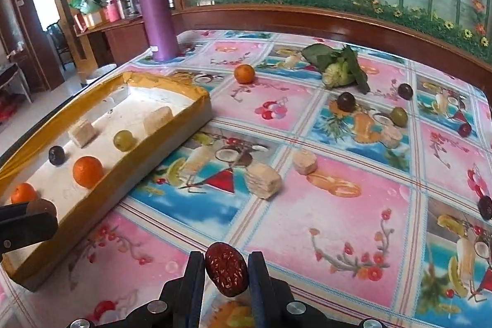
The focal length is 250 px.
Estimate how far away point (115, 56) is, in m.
1.54
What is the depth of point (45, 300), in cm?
17.2
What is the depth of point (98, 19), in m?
1.47
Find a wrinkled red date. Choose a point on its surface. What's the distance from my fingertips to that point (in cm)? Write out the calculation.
Where the fingertips would meet: pixel (225, 263), depth ~ 12.9 cm
Wrinkled red date: pixel (225, 266), depth ~ 11.8 cm
Ahead = object depth - fingertip depth = 11.8 - 12.9 = -1.1 cm
Right of the fingertips ~ 0.0 cm
Down from the fingertips ~ -0.1 cm
Total distance = sqrt(ahead**2 + right**2 + down**2) = sqrt((-1.1)**2 + 0.0**2 + (-0.1)**2) = 1.1 cm
